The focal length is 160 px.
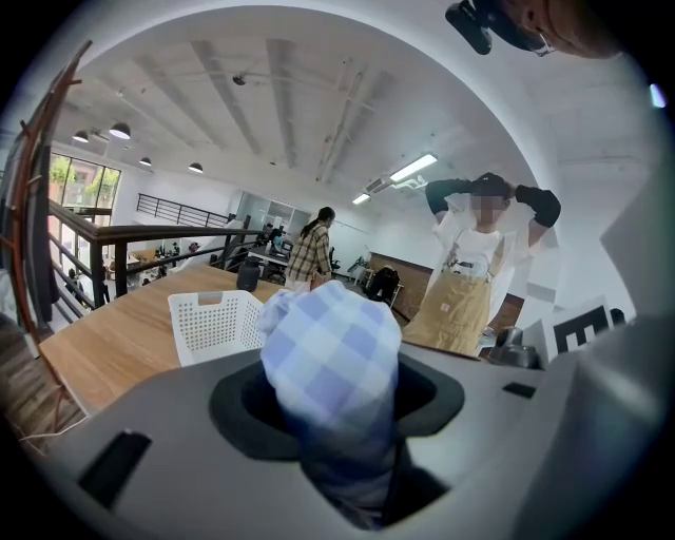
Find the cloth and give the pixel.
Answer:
(331, 358)

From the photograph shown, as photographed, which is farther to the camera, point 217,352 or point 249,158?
point 249,158

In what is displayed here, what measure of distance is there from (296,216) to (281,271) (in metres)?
3.00

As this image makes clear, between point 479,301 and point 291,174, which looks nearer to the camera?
point 479,301

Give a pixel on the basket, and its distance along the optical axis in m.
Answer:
(217, 322), 0.426 m

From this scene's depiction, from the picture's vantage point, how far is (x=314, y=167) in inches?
192.52

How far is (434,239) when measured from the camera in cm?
353.1

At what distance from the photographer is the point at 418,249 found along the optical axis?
3.96 metres

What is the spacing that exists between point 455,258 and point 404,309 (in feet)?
11.89

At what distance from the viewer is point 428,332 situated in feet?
2.05

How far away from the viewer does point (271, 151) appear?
439.2cm

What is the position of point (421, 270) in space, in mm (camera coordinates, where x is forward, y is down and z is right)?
(3724, 70, 2107)

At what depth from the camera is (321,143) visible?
11.394 ft

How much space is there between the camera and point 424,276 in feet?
11.72

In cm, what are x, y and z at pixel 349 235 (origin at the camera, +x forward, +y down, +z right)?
(610.9, -124.9, 48.4)

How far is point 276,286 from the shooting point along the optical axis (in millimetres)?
1187

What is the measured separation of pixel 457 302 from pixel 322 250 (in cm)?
133.9

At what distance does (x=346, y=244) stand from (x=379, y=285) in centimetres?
316.2
